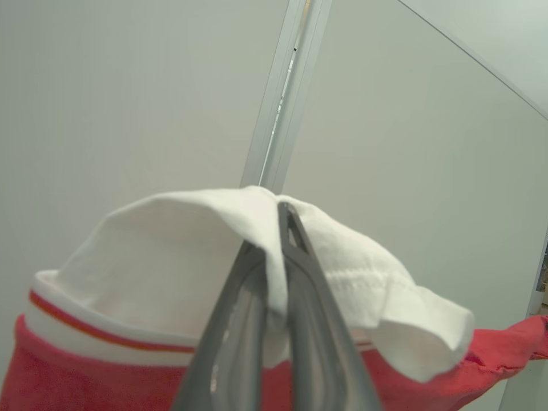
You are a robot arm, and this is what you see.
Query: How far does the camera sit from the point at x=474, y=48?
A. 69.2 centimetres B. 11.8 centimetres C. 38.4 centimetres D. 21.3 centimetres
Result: A
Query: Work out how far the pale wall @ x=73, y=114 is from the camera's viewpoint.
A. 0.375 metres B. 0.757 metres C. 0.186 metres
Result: A
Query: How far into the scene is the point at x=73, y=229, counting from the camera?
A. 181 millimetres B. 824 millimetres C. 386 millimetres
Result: C
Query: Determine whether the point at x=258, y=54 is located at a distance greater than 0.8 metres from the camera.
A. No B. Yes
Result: A
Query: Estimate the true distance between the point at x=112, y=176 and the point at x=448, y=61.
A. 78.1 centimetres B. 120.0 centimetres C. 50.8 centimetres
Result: A
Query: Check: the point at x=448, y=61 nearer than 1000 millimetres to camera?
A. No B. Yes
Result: B
